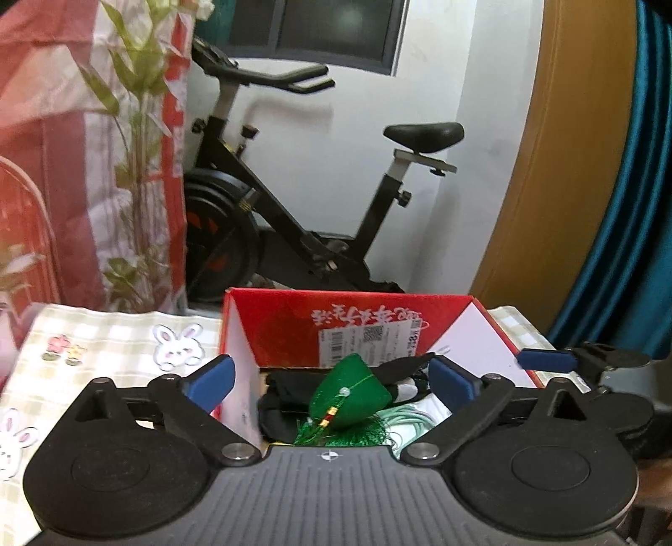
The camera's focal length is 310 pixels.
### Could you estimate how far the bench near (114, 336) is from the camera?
~380 mm

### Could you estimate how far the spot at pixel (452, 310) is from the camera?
~389 mm

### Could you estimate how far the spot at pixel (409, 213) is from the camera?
~1275 mm

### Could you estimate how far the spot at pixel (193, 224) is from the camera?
~995 mm

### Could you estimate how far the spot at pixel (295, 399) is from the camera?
~289 mm

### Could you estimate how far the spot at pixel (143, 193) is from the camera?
~648 mm

